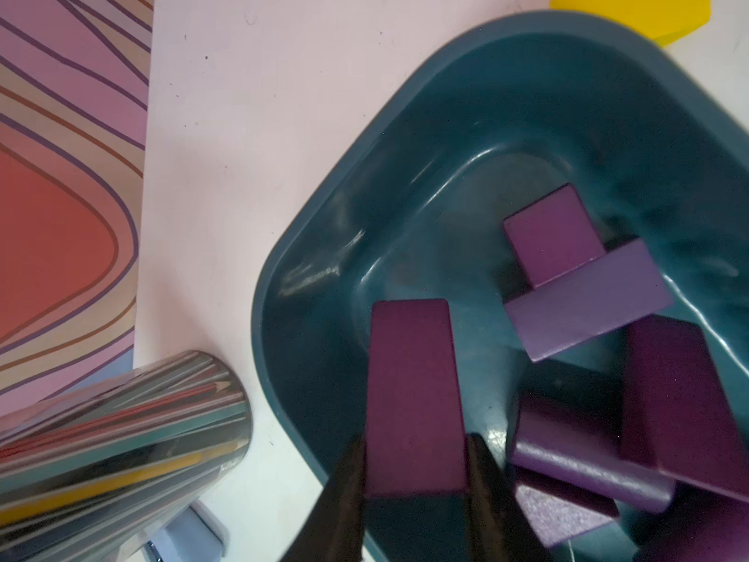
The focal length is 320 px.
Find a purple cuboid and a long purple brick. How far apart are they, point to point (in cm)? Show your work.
Purple cuboid: pixel (680, 430), depth ~ 10.8 cm
Long purple brick: pixel (415, 416), depth ~ 9.3 cm
Offset across the image ~ 9.2 cm
Depth offset = 10.8 - 9.3 = 1.5 cm
Distance = sqrt(offset across the image**2 + depth offset**2) = sqrt(9.2**2 + 1.5**2) = 9.3 cm
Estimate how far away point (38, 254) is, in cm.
22.6
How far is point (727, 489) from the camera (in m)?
0.097
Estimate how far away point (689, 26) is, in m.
0.117
